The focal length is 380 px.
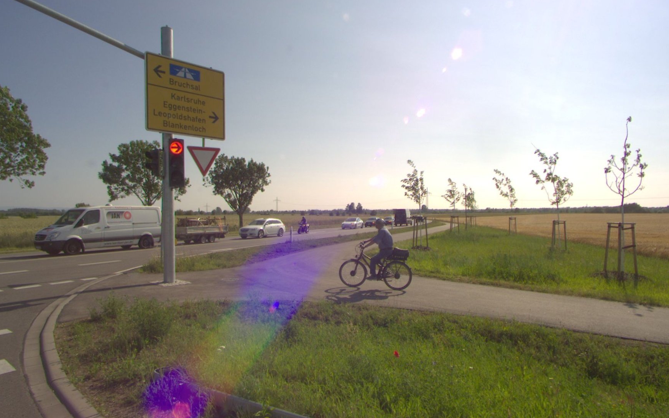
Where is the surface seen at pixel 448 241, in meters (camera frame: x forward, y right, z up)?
(25.78, 7.75, -2.16)

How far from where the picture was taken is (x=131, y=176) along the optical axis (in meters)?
38.9

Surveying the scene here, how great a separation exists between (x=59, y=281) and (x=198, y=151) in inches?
182

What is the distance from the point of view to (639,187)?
12.4m

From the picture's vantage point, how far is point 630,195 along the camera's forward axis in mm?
12524

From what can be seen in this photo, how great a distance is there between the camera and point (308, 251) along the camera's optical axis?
775 inches

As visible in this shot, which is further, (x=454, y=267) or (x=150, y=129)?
(x=454, y=267)

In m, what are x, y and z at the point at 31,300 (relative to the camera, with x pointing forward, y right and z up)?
(6.88, -5.72, -1.67)

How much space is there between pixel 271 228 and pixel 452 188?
1605 centimetres

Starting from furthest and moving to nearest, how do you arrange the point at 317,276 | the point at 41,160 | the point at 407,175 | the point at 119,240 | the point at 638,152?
the point at 41,160 → the point at 407,175 → the point at 119,240 → the point at 638,152 → the point at 317,276

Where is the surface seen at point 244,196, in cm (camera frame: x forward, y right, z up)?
(4715, -1141, 154)

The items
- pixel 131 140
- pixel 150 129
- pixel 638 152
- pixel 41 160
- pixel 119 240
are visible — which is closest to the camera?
pixel 150 129

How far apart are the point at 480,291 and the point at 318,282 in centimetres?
413

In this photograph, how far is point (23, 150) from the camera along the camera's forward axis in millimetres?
29471

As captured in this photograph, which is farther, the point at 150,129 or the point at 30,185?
the point at 30,185

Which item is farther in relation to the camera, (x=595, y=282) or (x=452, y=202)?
(x=452, y=202)

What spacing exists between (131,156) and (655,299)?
4006 cm

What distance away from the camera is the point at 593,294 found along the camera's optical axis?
30.5ft

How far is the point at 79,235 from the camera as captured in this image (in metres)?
17.3

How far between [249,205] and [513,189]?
32833 mm

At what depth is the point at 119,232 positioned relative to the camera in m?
18.9

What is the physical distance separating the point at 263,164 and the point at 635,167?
1656 inches

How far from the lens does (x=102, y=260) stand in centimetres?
1413
